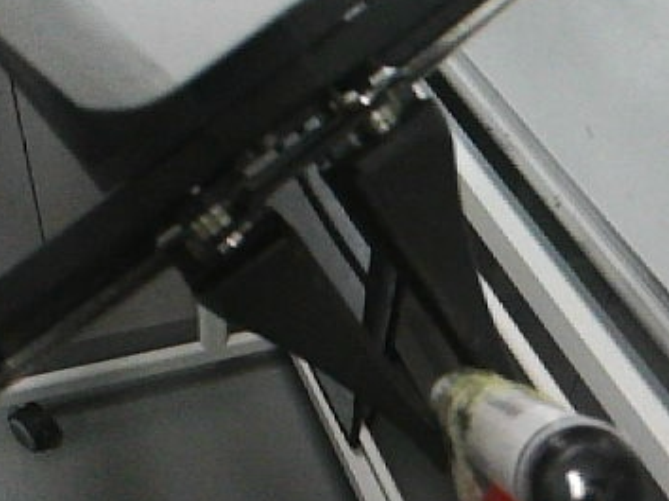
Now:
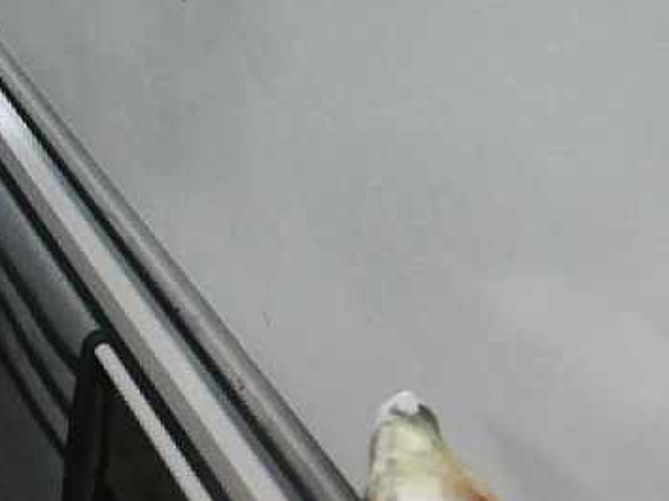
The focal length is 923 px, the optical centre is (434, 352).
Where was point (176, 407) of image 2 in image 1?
[484, 230]
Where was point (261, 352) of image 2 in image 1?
[582, 168]
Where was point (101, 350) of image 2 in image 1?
hidden
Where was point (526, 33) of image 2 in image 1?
out of view
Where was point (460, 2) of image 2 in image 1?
out of view
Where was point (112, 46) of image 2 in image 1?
out of view
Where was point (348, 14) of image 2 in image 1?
out of view
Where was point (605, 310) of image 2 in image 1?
out of view
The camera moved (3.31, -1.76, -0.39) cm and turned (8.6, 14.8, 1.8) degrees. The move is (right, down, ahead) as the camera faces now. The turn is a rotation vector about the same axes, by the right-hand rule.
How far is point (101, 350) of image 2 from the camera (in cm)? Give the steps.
Match in image 1: hidden, so can't triangulate
Depth: about 55.7 cm
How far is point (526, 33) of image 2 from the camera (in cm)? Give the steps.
Match in image 1: out of view, so can't triangulate
Depth: about 25.9 cm
